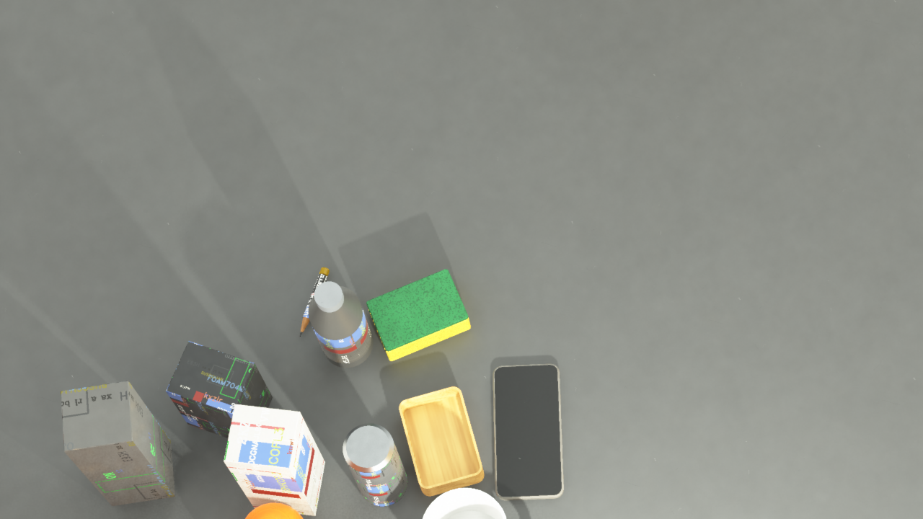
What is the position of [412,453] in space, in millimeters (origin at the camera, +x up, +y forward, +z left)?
(-209, 2252, 53)

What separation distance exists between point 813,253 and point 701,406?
218 mm

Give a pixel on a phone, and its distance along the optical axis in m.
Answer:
(528, 432), 2.272 m

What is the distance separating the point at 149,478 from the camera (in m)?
2.22

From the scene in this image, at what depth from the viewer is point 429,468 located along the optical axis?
2.27 metres

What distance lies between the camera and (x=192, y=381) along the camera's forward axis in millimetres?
2216

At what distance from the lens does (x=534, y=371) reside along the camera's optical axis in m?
2.30

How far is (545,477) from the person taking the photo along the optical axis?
2251mm

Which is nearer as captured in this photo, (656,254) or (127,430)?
(127,430)

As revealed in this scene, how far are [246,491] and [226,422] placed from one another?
3.18 inches

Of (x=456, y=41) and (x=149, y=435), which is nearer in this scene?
(x=149, y=435)

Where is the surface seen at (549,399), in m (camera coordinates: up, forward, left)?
(-0.153, 2.284, -0.095)

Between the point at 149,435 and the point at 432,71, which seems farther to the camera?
the point at 432,71

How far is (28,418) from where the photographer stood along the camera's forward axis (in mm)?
2338

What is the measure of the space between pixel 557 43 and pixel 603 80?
0.07 metres

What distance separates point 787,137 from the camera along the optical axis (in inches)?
94.02

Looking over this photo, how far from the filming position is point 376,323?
7.561 feet

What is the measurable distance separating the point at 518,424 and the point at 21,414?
55.5 cm
